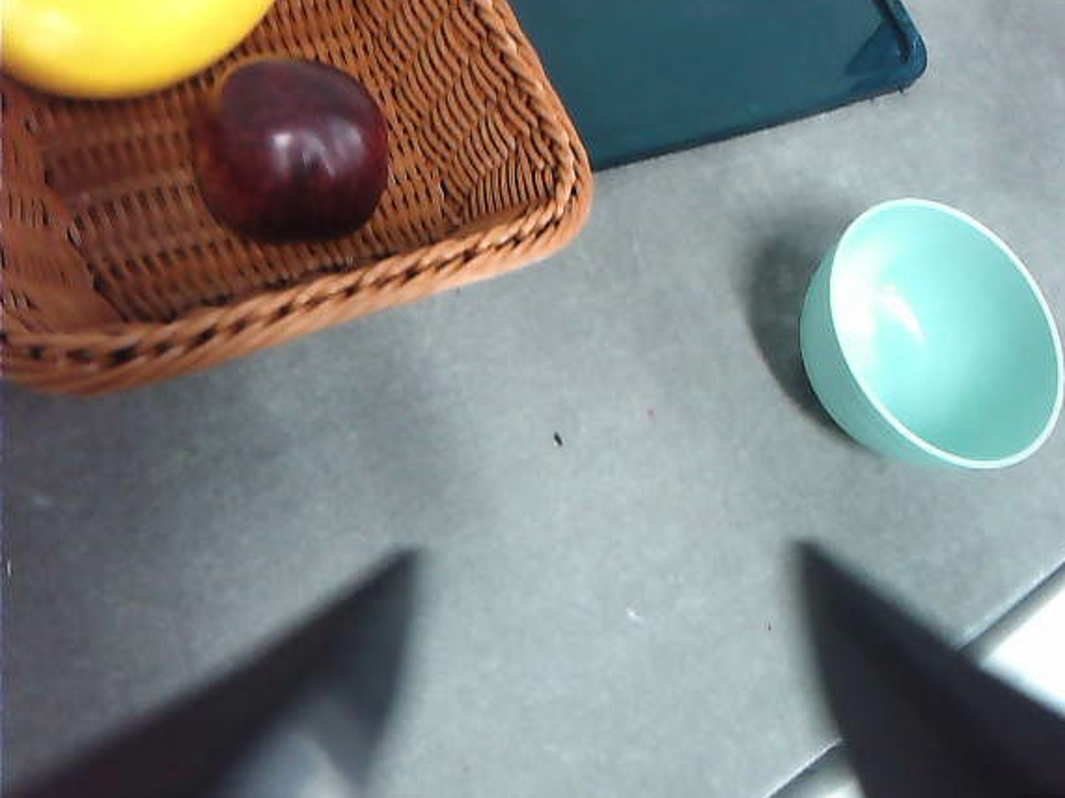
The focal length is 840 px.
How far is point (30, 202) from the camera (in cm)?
26.6
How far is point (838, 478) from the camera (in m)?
0.38
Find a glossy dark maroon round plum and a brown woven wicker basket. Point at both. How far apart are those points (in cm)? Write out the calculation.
Glossy dark maroon round plum: at (291, 148), depth ≈ 26.3 cm
Brown woven wicker basket: at (450, 261), depth ≈ 27.1 cm
Offset across the image ≈ 5.8 cm
Depth offset = 27.1 - 26.3 = 0.8 cm
Distance = √(offset across the image² + depth offset²) = √(5.8² + 0.8²) = 5.9 cm
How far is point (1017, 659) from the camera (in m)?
0.38
